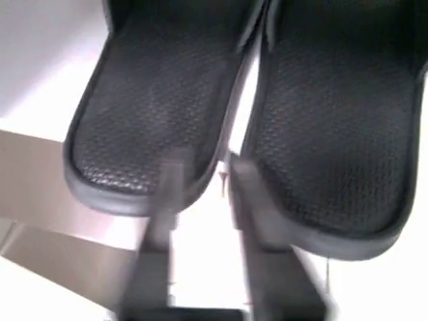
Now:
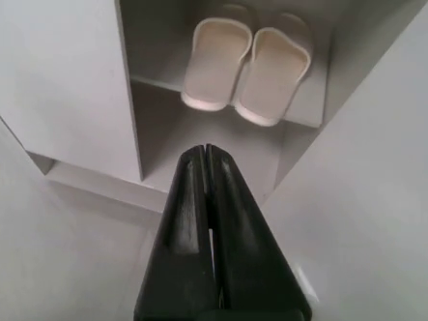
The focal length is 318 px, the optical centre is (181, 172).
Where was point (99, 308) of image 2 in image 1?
out of view
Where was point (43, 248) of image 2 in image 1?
out of view
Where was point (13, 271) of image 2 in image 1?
out of view
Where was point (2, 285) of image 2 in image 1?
out of view
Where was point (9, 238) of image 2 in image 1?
out of view
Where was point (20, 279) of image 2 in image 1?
out of view
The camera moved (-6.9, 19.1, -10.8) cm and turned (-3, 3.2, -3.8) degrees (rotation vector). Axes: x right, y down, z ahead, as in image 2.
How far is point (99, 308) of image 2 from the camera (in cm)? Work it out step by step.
In image 1: out of view, so can't triangulate
Estimated depth ≈ 77.8 cm
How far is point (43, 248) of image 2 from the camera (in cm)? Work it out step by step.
In image 1: out of view, so can't triangulate
Estimated depth ≈ 83.3 cm
